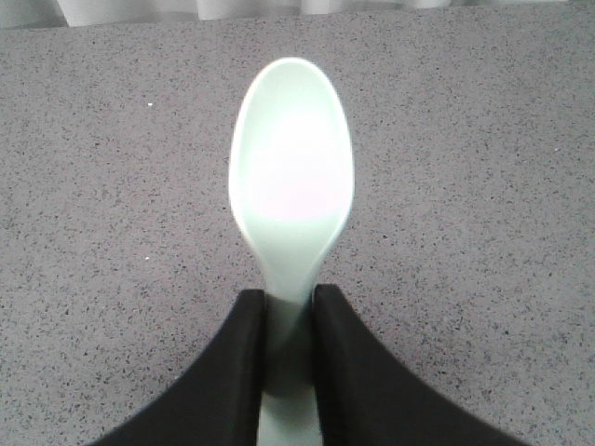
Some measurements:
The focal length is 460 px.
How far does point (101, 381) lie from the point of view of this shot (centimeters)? Approximately 34.6 centimeters.
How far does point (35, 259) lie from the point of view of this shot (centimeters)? Approximately 38.7 centimeters.
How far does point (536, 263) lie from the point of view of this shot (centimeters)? Approximately 39.6 centimeters.
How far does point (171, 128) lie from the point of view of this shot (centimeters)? Approximately 44.9 centimeters.
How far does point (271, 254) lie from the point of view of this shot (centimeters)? Approximately 11.5 centimeters.
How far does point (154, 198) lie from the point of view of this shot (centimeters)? Approximately 41.4 centimeters.
